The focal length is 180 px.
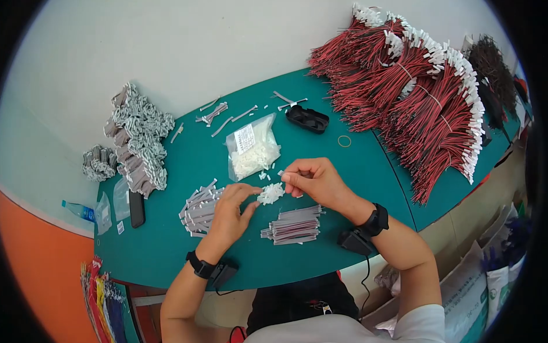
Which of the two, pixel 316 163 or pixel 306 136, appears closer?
pixel 316 163

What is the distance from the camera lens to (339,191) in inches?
10.28

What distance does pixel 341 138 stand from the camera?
410mm

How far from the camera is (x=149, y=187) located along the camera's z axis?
452mm

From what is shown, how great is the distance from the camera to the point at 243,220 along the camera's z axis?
0.318 m

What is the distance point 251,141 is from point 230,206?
15.8 cm

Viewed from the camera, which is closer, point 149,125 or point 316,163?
point 316,163

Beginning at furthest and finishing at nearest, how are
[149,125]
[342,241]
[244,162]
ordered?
[149,125] → [244,162] → [342,241]

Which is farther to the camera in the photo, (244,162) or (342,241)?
(244,162)

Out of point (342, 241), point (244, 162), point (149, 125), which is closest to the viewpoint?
point (342, 241)

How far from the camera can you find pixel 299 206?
0.370 meters

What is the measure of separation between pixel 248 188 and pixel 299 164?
11.4 cm

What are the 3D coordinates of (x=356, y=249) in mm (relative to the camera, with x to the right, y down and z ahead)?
(143, 135, 264)

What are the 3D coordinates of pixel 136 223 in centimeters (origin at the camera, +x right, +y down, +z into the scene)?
(-44.7, 17.4, 43.8)

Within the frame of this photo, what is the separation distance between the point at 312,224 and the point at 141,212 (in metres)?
0.517

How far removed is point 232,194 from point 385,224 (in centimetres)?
27.2

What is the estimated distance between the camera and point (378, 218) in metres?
0.241

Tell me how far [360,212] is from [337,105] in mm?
299

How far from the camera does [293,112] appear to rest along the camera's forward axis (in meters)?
0.448

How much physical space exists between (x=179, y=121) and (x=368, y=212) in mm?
665

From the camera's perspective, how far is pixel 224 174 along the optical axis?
0.448 metres

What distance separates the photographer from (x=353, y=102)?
0.403 m

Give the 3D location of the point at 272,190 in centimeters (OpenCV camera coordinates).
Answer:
(-0.3, 4.1, 38.7)
